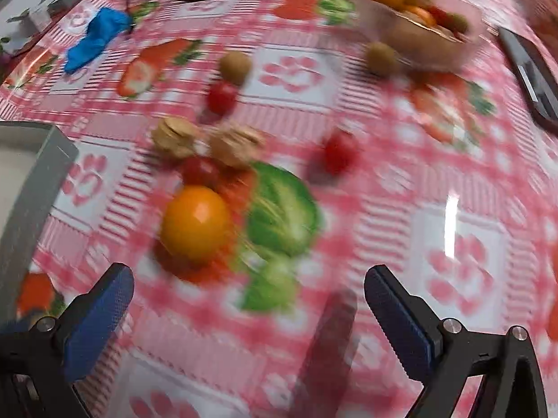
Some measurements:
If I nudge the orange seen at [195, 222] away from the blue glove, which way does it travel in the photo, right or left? right
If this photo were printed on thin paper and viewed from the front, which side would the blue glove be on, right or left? left
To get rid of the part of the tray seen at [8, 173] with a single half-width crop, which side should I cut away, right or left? left
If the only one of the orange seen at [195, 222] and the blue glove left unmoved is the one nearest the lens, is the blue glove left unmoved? no
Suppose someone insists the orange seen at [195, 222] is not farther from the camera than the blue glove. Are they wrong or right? right
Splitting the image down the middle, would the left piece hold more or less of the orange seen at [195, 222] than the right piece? more
